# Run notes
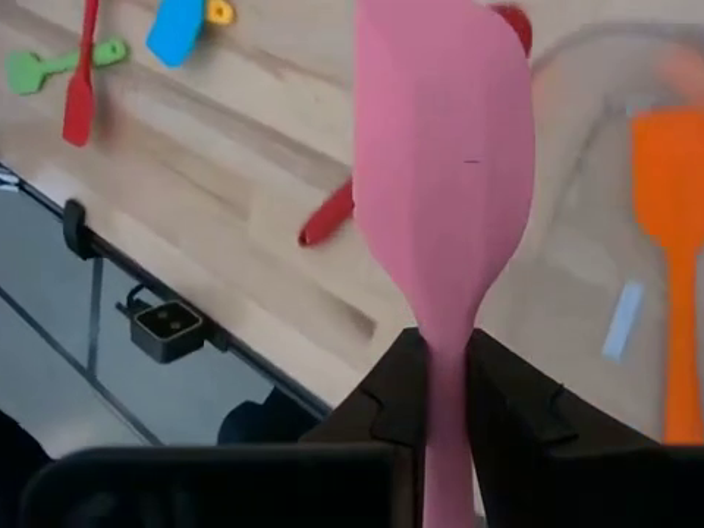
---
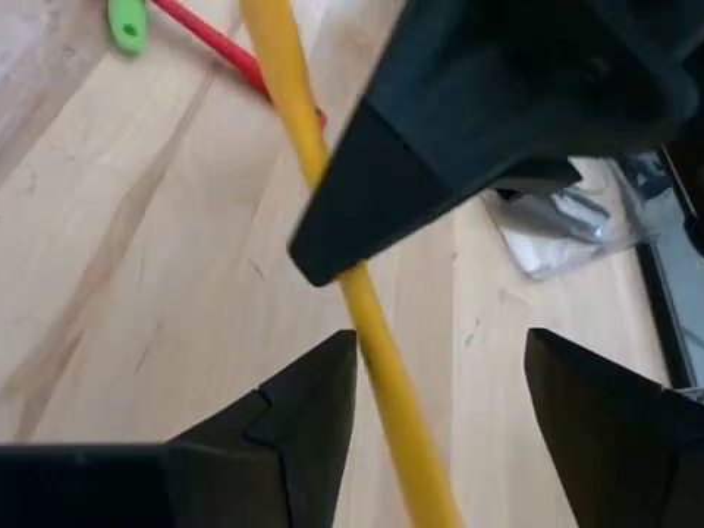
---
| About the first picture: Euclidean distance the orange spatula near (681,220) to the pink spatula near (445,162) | 7 inches |
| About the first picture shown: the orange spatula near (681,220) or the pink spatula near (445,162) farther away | The orange spatula |
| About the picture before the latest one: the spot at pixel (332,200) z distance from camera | 13 inches |
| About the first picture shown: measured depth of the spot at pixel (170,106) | 16 inches |
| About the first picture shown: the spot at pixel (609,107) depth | 9 inches |
